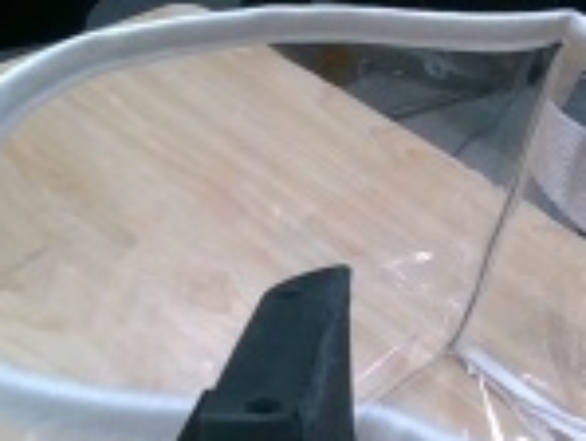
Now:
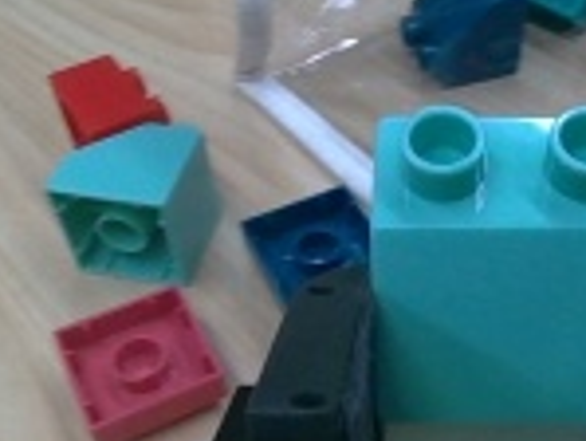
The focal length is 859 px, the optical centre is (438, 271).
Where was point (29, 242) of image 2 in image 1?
out of view
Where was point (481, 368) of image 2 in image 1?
out of view
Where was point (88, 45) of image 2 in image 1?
out of view
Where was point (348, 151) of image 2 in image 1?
out of view
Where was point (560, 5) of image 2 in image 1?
out of view
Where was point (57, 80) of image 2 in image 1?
out of view
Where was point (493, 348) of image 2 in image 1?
out of view
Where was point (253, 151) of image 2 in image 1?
out of view
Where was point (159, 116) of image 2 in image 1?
out of view
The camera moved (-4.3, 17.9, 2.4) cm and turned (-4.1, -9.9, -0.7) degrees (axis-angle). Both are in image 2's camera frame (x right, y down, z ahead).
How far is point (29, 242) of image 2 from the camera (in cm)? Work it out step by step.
Same point in image 1: out of view, so can't triangulate
Estimated depth ≈ 24.0 cm
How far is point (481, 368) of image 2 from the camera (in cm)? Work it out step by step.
Same point in image 1: out of view, so can't triangulate
Estimated depth ≈ 9.7 cm
